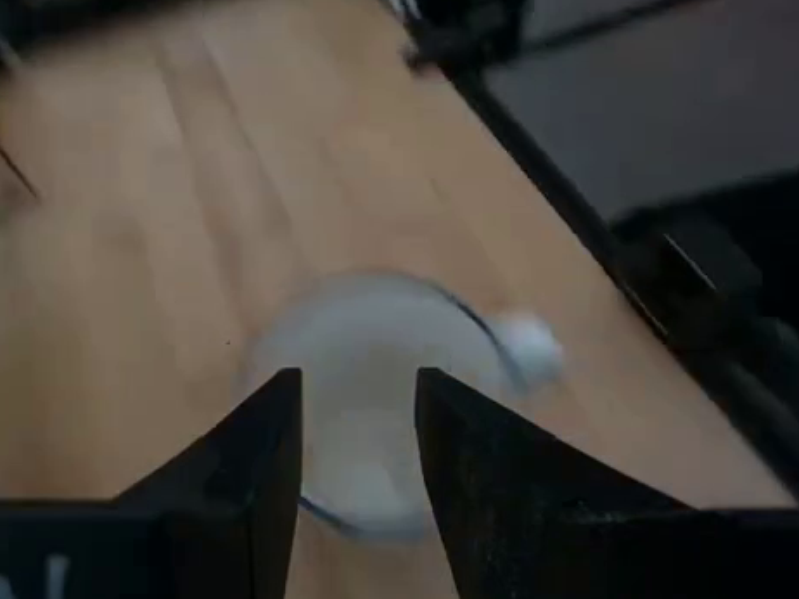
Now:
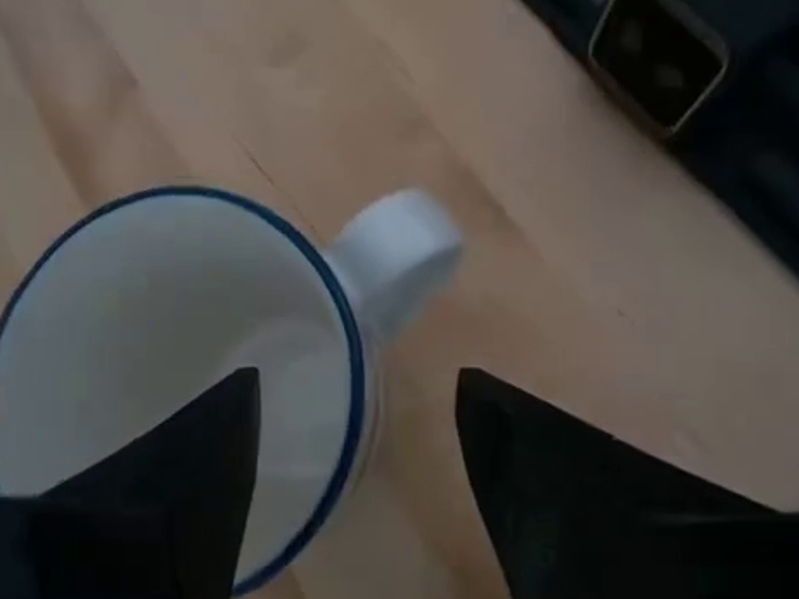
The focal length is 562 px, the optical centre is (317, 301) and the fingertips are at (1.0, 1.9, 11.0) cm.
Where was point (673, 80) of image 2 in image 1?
[677, 302]
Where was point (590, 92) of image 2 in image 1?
[620, 302]
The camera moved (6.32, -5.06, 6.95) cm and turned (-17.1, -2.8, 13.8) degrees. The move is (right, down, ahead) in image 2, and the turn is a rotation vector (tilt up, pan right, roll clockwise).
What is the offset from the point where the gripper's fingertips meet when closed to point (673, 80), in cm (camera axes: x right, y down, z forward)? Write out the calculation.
Match in image 1: (677, 302)
Lens distortion: small
Corrected for the turn = (677, 302) rotated by (17.1, 2.8, -13.8) degrees = (712, 26)
Disparity in y = 26 - 80 = -54 px
Pixels from centre = 26 - 301 = -275 px
Depth = (focal length * move down - pixels from centre * move ahead) / disparity = (562 * (-5.06) - (-275) * 6.95) / (-54) = (-2843.72 - (-1911.25)) / (-54) = -932.47 / (-54) = 17.3 cm
Right of the camera ≈ 11.2 cm
Down from the camera ≈ -6.9 cm
Offset = (right, down, depth) - fingertips = (11.2, -6.9, 17.3) - (1.0, 1.9, 11.0) = (10.2, -8.8, 6.3) cm
Would closing now pinch that exact spot? no
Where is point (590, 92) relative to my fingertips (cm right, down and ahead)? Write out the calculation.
Match in image 1: (620, 302)
Lens distortion: small
Corrected for the turn = (620, 302) rotated by (17.1, 2.8, -13.8) degrees = (648, 43)
Disparity in x = 648 - 590 = 58 px
Pixels from centre = 648 - 317 = 331 px
Depth = (focal length * move right - pixels from centre * move ahead) / disparity = (562 * 6.32 - 331 * 6.95) / 58 = (3551.84 - 2300.45) / 58 = 1251.39 / 58 = 21.6 cm
Right of the camera = (x - centre x) * depth / focal length = (590 - 317) * 21.6 / 562 = 10.5 cm
Down from the camera = (y - centre y) * depth / focal length = (92 - 301) * 21.6 / 562 = -8.0 cm
Offset = (right, down, depth) - fingertips = (10.5, -8.0, 21.6) - (1.0, 1.9, 11.0) = (9.5, -9.9, 10.6) cm
Would closing now pinch that exact spot? no
